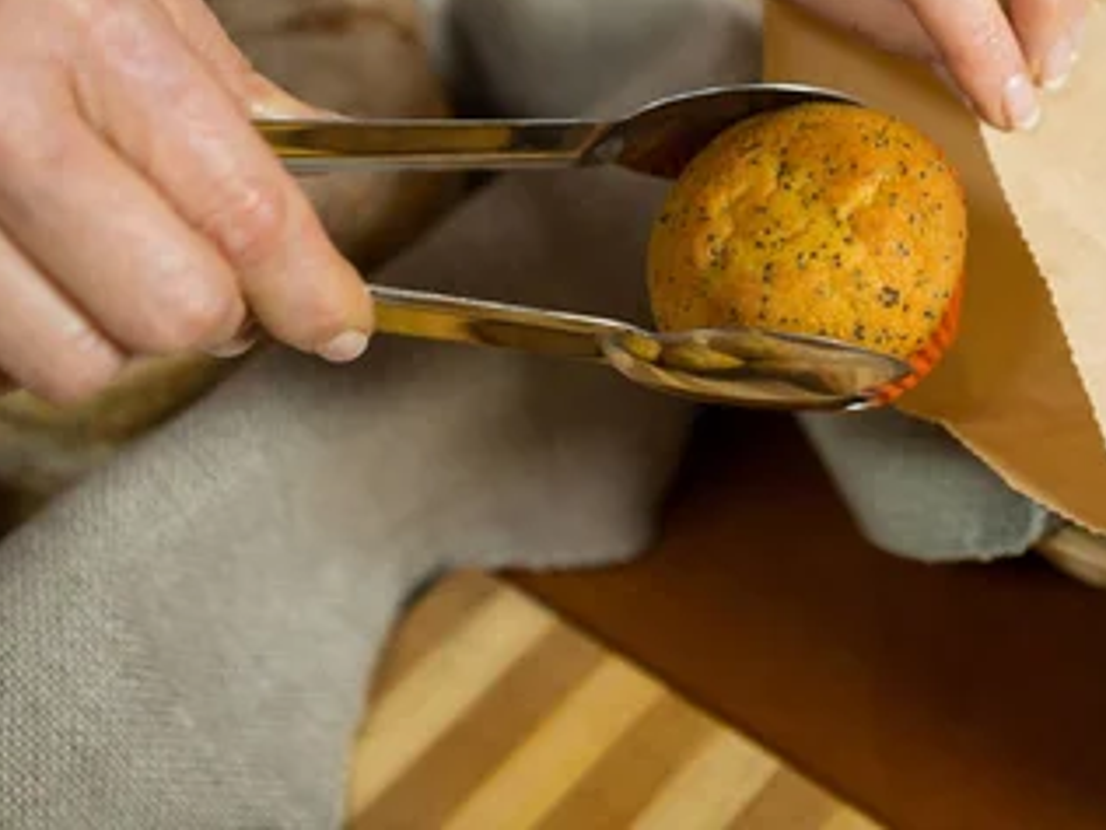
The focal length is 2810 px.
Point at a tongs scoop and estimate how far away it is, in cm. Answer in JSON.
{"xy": [603, 337], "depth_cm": 54.9}
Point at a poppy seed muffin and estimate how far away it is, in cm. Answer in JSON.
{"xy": [817, 232], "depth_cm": 56.9}
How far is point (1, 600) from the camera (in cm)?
57.1
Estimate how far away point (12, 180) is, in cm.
49.1
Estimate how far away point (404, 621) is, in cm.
64.1
